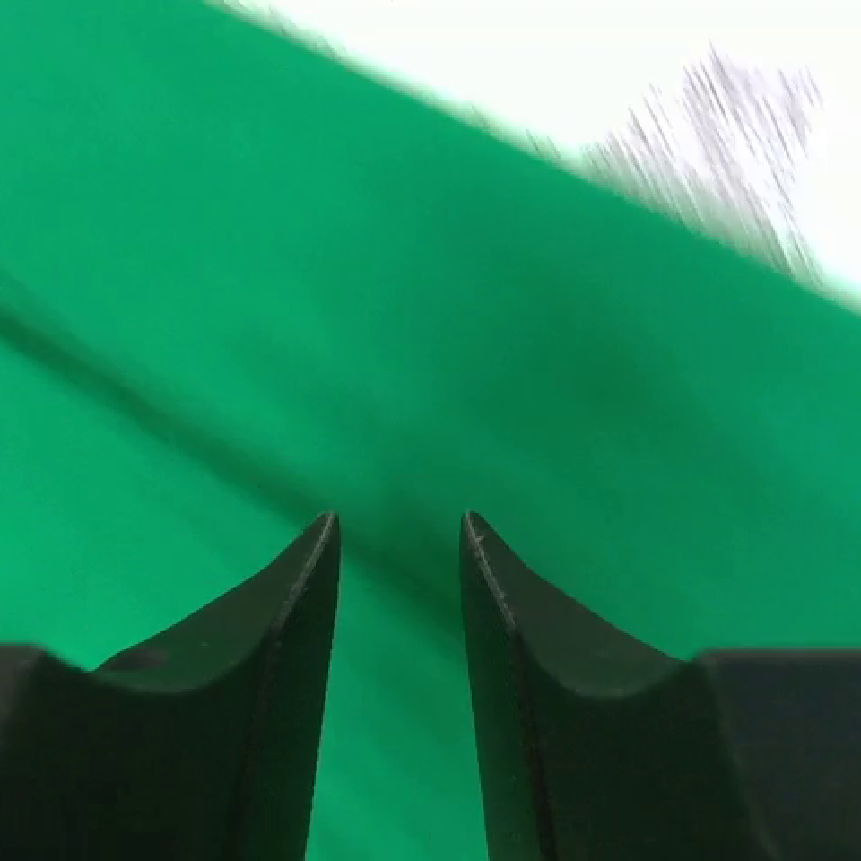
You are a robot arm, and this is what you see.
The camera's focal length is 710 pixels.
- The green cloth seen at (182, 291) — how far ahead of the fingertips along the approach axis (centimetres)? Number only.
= 8.5
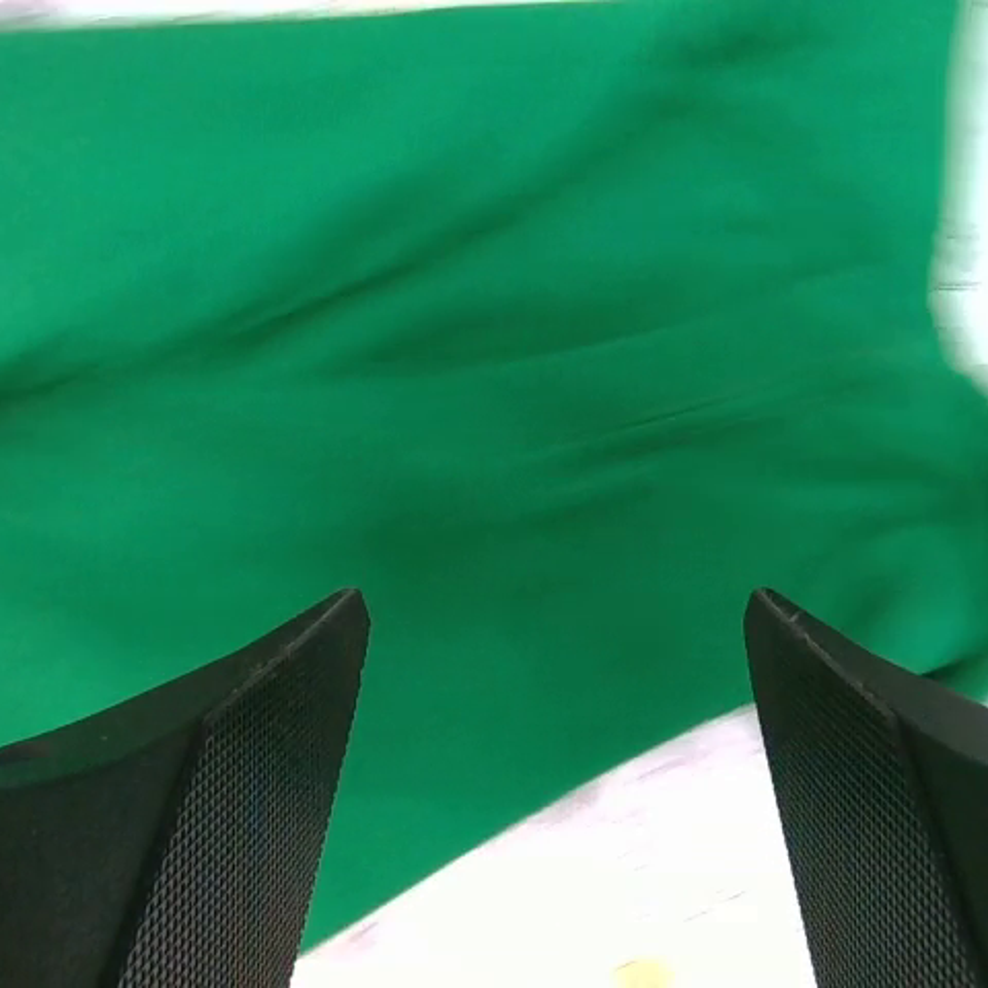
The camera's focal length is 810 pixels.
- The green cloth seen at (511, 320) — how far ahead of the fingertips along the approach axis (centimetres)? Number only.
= 7.9
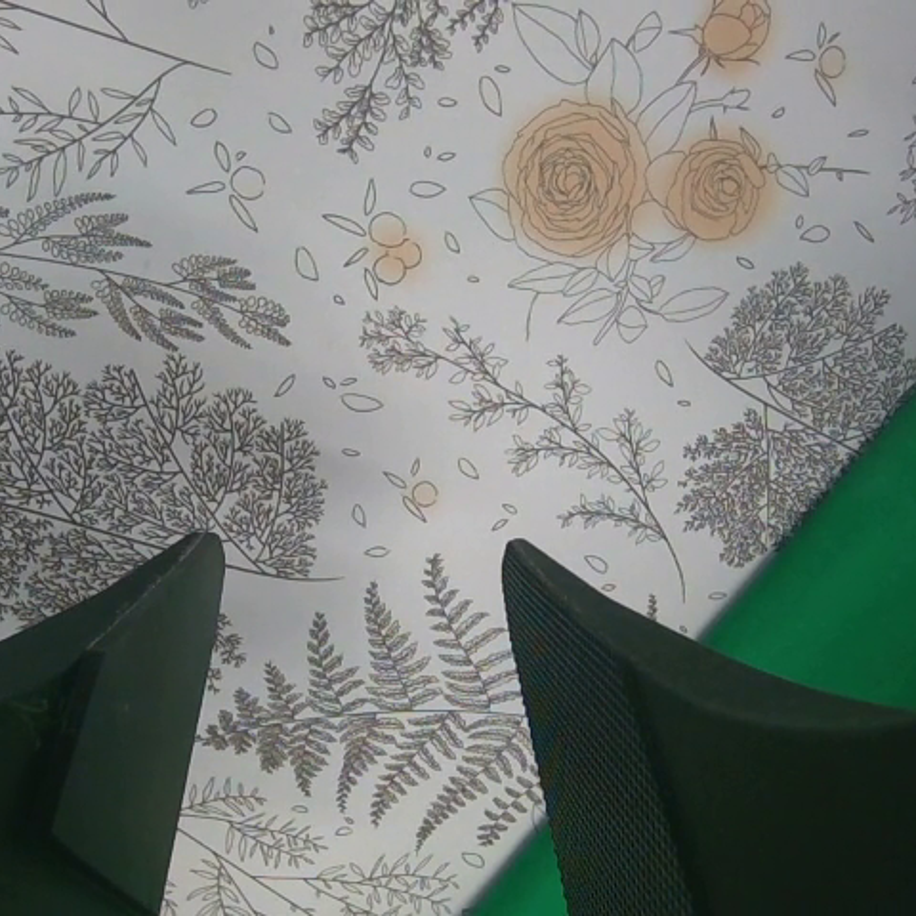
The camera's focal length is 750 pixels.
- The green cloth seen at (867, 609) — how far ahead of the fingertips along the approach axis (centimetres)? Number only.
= 3.4
